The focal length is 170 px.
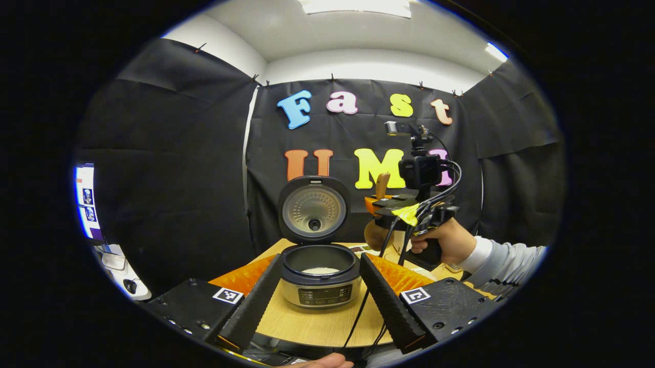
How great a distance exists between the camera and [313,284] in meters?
0.288

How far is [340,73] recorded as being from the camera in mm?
1058

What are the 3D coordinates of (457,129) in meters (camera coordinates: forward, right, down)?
(0.852, 0.970, -0.483)

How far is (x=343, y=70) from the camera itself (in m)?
1.067

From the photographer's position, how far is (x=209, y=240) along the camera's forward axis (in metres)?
0.710

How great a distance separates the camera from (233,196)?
2.997ft

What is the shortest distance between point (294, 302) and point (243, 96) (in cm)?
133.1

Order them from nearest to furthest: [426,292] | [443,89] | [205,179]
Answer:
[426,292] → [205,179] → [443,89]

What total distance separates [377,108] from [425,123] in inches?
14.89

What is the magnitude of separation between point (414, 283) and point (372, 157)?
3.259 ft

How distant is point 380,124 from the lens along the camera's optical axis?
99.9 centimetres

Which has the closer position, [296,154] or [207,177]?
[207,177]

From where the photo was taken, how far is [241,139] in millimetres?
961

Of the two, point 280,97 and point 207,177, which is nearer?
point 207,177

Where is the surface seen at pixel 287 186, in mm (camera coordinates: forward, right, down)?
(448, -109, 0)

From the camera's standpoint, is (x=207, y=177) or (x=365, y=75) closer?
(x=207, y=177)

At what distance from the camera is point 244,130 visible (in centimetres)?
97.8

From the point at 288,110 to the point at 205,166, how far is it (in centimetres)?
71.0

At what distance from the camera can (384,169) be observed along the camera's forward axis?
3.254 feet

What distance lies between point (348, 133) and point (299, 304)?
1.042 meters

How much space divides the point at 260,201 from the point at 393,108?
1.198 m

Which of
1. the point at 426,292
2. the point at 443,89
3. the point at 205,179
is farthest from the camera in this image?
the point at 443,89

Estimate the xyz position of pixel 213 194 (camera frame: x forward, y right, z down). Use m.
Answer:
(0.775, -0.648, 0.054)
